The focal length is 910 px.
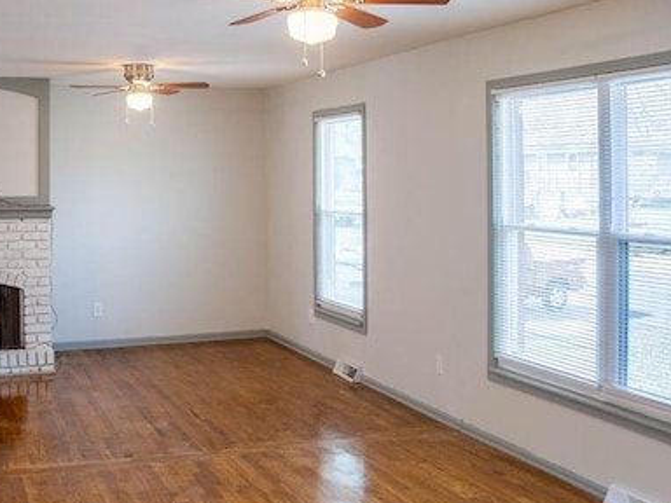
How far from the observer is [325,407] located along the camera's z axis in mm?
6255

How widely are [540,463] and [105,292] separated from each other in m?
4.78

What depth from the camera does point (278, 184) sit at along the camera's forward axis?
865 cm

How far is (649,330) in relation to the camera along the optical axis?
4.31m

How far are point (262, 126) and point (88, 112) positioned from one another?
1696 mm

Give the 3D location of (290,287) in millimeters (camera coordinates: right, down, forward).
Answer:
(-415, 331, 8445)

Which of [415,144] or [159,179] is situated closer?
[415,144]

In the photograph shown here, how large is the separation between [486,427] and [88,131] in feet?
15.4

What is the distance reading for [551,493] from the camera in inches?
181

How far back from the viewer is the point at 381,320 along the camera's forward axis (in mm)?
6673

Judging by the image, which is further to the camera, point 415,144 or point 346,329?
point 346,329

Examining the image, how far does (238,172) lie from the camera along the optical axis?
8.84 m

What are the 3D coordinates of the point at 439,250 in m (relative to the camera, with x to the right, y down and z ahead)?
(0.66, -0.01, 5.88)

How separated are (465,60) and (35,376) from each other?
4221 millimetres

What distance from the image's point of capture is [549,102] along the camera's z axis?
492 centimetres

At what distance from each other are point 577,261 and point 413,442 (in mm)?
1488

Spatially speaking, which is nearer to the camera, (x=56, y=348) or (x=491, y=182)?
(x=491, y=182)

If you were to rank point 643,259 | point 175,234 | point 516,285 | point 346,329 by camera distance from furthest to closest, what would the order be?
point 175,234, point 346,329, point 516,285, point 643,259

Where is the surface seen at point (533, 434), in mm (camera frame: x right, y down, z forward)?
(1069, 986, 5029)

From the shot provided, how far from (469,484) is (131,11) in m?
2.93

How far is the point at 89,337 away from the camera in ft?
27.5

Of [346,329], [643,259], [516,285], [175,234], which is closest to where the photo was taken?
[643,259]

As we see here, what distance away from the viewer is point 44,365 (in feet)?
24.3
